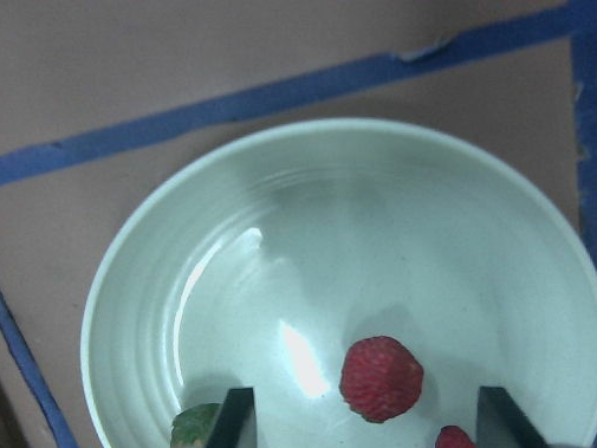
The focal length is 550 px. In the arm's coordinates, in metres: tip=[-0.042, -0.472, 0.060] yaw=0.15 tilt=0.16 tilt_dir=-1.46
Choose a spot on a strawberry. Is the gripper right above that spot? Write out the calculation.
Strawberry: at (382, 377)
Spot straight below the gripper: (360, 321)
Gap right in the image ≈ 0.008 m
Gap up in the image ≈ -0.018 m
Image right, in the arm's axes = (cos(yaw), sin(yaw)) = (cos(0.15), sin(0.15)) = (0.989, 0.149)
Image up, in the arm's axes = (-sin(yaw), cos(yaw)) = (-0.149, 0.989)
Move = gap right × image right + gap up × image up = 0.008 × (0.989, 0.149) + (-0.018) × (-0.149, 0.989) = (0.011, -0.017) m
Goal = tip + move = (-0.042, -0.472) + (0.011, -0.017) = (-0.031, -0.489) m
Distance to move = √(0.011² + (-0.017)²) = 0.02025 m
Lined up (within 0.02 m)? 0.02025 ≥ 0.02, so no
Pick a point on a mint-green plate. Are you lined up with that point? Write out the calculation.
Mint-green plate: at (313, 237)
Spot straight below the gripper: (360, 321)
Gap right in the image ≈ -0.017 m
Gap up in the image ≈ 0.036 m
Image right, in the arm's axes = (cos(yaw), sin(yaw)) = (cos(0.15), sin(0.15)) = (0.989, 0.149)
Image up, in the arm's axes = (-sin(yaw), cos(yaw)) = (-0.149, 0.989)
Move = gap right × image right + gap up × image up = -0.017 × (0.989, 0.149) + 0.036 × (-0.149, 0.989) = (-0.022, 0.033) m
Goal = tip + move = (-0.042, -0.472) + (-0.022, 0.033) = (-0.064, -0.439) m
Distance to move = √((-0.022)² + 0.033²) = 0.040 m
Lined up (within 0.02 m)? 0.040 ≥ 0.02, so no
